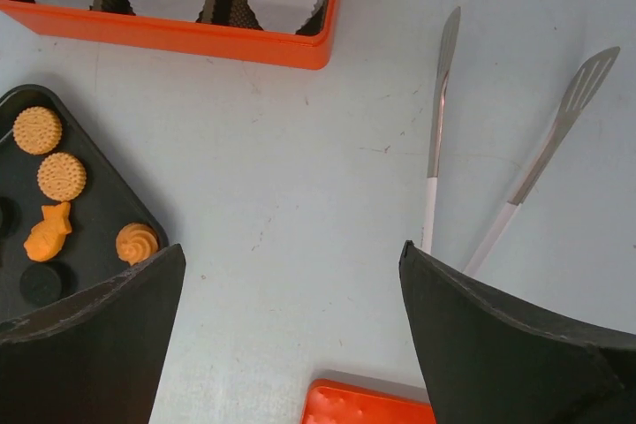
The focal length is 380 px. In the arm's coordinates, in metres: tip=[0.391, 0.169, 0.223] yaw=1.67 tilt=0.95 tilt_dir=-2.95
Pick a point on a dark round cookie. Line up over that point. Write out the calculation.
Dark round cookie: at (40, 283)
Where the gripper would land: (320, 242)
Gap right in the picture: about -0.277 m
Gap up in the picture: about -0.042 m
Picture right, in the arm's axes = (cos(yaw), sin(yaw)) = (cos(1.67), sin(1.67)) = (-0.099, 0.995)
Picture up, in the arm's axes = (-sin(yaw), cos(yaw)) = (-0.995, -0.099)
Move = gap right * picture right + gap up * picture up = -0.277 * (-0.099, 0.995) + (-0.042) * (-0.995, -0.099) = (0.069, -0.271) m
Goal = tip + move = (0.391, 0.169) + (0.069, -0.271) = (0.460, -0.102) m
Distance to move = sqrt(0.069^2 + (-0.271)^2) = 0.280 m
Already lined up (within 0.02 m)? 0.280 >= 0.02, so no
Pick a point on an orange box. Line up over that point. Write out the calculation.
Orange box: at (152, 33)
Where the gripper would land: (320, 242)
Gap right in the picture: about -0.147 m
Gap up in the picture: about 0.187 m
Picture right, in the arm's axes = (cos(yaw), sin(yaw)) = (cos(1.67), sin(1.67)) = (-0.099, 0.995)
Picture up, in the arm's axes = (-sin(yaw), cos(yaw)) = (-0.995, -0.099)
Move = gap right * picture right + gap up * picture up = -0.147 * (-0.099, 0.995) + 0.187 * (-0.995, -0.099) = (-0.172, -0.165) m
Goal = tip + move = (0.391, 0.169) + (-0.172, -0.165) = (0.219, 0.004) m
Distance to move = sqrt((-0.172)^2 + (-0.165)^2) = 0.238 m
Already lined up (within 0.02 m)? 0.238 >= 0.02, so no
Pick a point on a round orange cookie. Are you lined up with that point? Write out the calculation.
Round orange cookie: at (61, 176)
Where the gripper would land: (320, 242)
Gap right in the picture: about -0.256 m
Gap up in the picture: about 0.065 m
Picture right, in the arm's axes = (cos(yaw), sin(yaw)) = (cos(1.67), sin(1.67)) = (-0.099, 0.995)
Picture up, in the arm's axes = (-sin(yaw), cos(yaw)) = (-0.995, -0.099)
Move = gap right * picture right + gap up * picture up = -0.256 * (-0.099, 0.995) + 0.065 * (-0.995, -0.099) = (-0.039, -0.261) m
Goal = tip + move = (0.391, 0.169) + (-0.039, -0.261) = (0.352, -0.092) m
Distance to move = sqrt((-0.039)^2 + (-0.261)^2) = 0.264 m
Lined up (within 0.02 m)? 0.264 >= 0.02, so no
